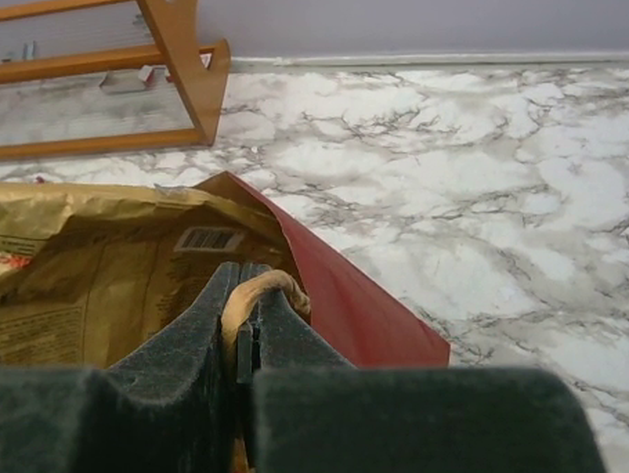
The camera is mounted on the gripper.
Input: When you look at this picture and think about how far things are from the camera, which would you say is nearer, the spot at pixel (85,404) or the spot at pixel (593,126)?
Output: The spot at pixel (85,404).
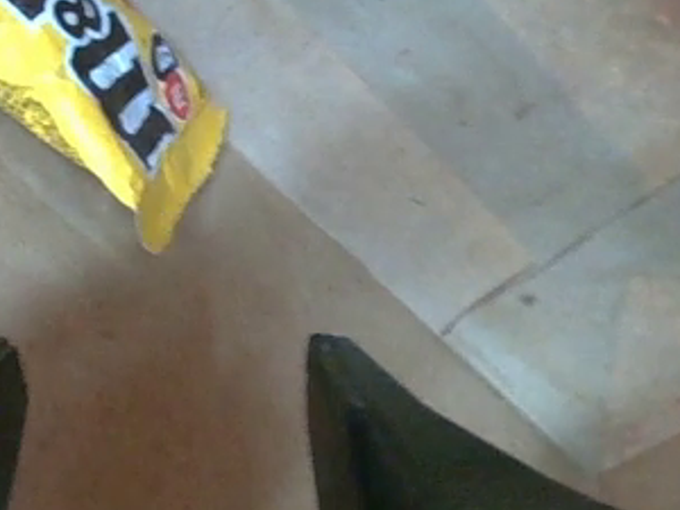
Input: When you look at this picture and think about how far things are from the camera, which would you say is nearer, the spot at pixel (230,207) or the spot at pixel (551,397)?
Output: The spot at pixel (230,207).
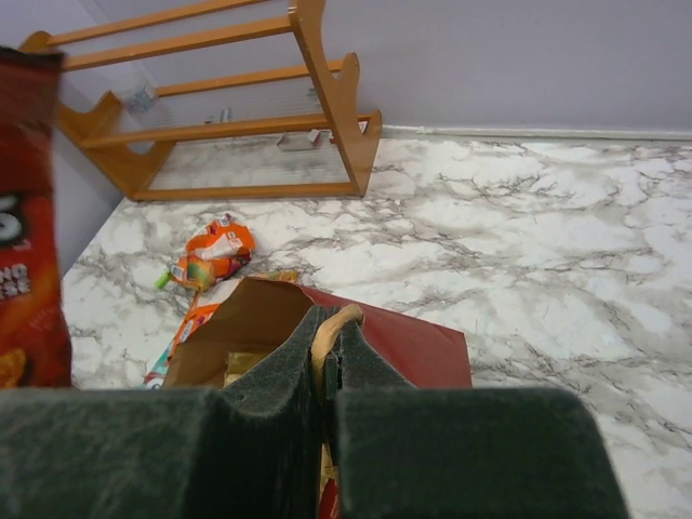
Input: When you look at this picture and think about how far things are from the camera, which would you say is nearer, the spot at pixel (544,160) or the spot at pixel (648,434)?
Output: The spot at pixel (648,434).
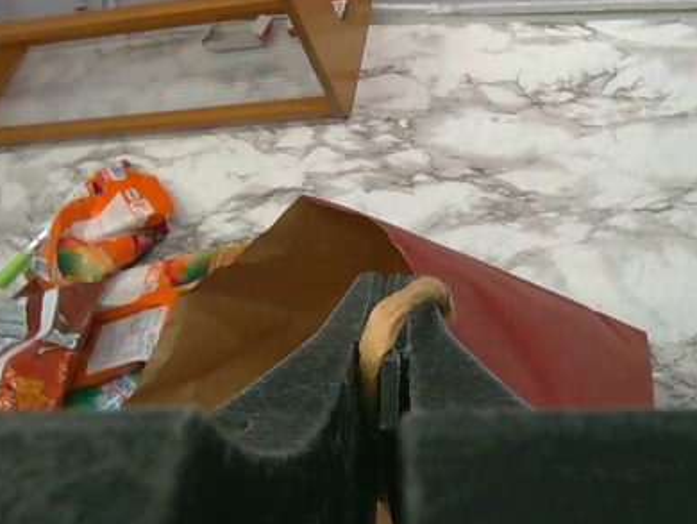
Input: When you look at this picture and think about how far things are from the camera, which would you say is nearer, the spot at pixel (67,365) or the spot at pixel (501,392)?
Output: The spot at pixel (501,392).
